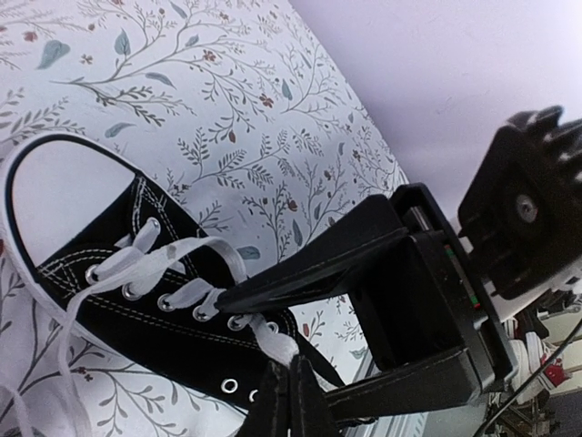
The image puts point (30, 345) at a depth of 102 millimetres.
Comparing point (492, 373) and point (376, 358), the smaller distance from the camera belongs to point (492, 373).
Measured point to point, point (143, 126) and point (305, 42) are 353 millimetres apart.
